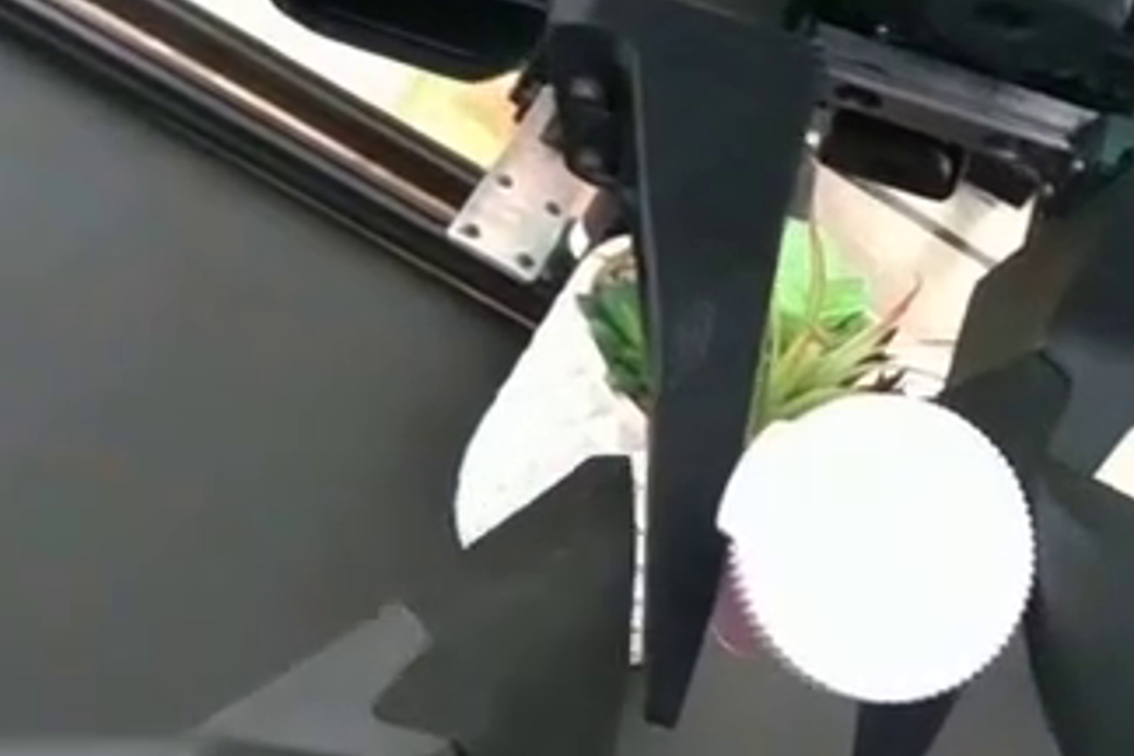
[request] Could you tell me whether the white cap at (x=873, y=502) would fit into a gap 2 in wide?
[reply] Yes
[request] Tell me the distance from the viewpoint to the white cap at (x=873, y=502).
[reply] 98 mm
